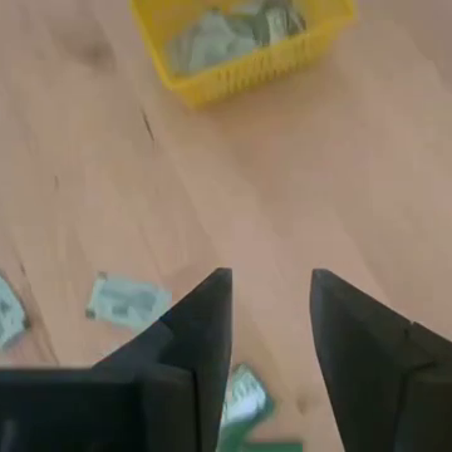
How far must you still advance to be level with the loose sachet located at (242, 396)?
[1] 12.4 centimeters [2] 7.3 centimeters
1
